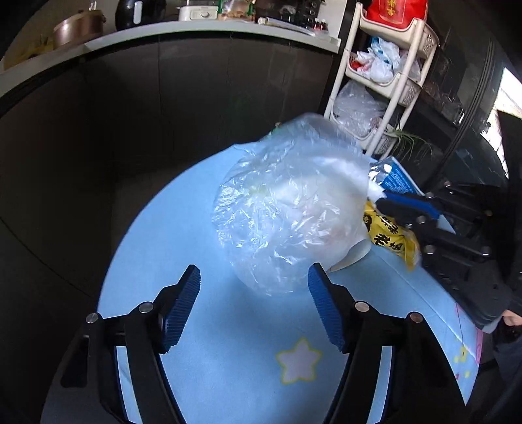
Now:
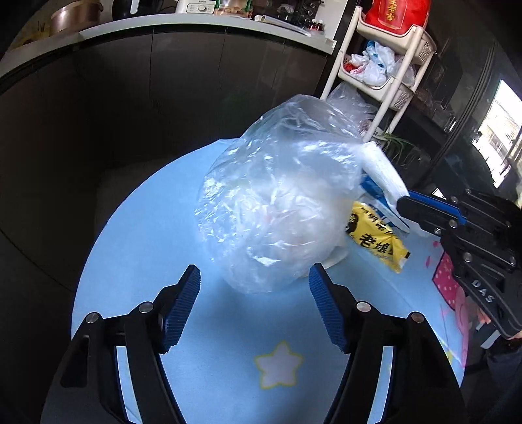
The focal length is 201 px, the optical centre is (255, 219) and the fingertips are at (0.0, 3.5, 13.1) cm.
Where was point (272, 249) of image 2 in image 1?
[297, 248]
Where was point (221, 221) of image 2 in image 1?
[239, 227]
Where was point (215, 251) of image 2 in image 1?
[233, 256]
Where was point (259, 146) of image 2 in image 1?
[278, 158]
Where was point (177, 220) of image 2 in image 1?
[195, 226]
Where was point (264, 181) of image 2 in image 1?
[285, 188]
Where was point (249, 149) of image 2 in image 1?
[265, 161]
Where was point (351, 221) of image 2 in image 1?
[365, 221]
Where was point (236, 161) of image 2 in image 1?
[254, 171]
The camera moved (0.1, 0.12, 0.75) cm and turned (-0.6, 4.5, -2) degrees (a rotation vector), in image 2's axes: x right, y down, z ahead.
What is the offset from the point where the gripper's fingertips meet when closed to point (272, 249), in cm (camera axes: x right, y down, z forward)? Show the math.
In image 1: (297, 248)
Lens distortion: small
Without the rotation = (297, 248) rotated by (0.6, -4.5, 2) degrees = (280, 247)
Disparity in x = 280 - 272 = 8 px, too small to triangulate
Depth ~ 13.1 cm
Right of the camera = (x - centre x) * depth / focal length = (272 - 255) * 13.1 / 201 = 1.1 cm
Down from the camera = (y - centre y) * depth / focal length = (249 - 219) * 13.1 / 201 = 2.0 cm
From the fingertips = (right, down, depth) - fingertips = (1.1, 2.0, 13.1) - (0.0, 3.5, 13.1) = (1.1, -1.5, 0.0) cm
Would the fingertips close on that exact spot? maybe
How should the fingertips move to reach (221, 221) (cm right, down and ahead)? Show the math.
In image 1: (239, 227)
Lens distortion: small
Without the rotation = (239, 227) rotated by (0.6, -4.5, 2) degrees = (223, 224)
Disparity in y = 224 - 221 = 3 px, too small to triangulate
Depth ~ 14.9 cm
Right of the camera = (x - centre x) * depth / focal length = (221 - 255) * 14.9 / 201 = -2.5 cm
Down from the camera = (y - centre y) * depth / focal length = (221 - 219) * 14.9 / 201 = 0.1 cm
From the fingertips = (right, down, depth) - fingertips = (-2.5, 0.1, 14.9) - (0.0, 3.5, 13.1) = (-2.5, -3.4, 1.8) cm
Would the fingertips close on that exact spot? no
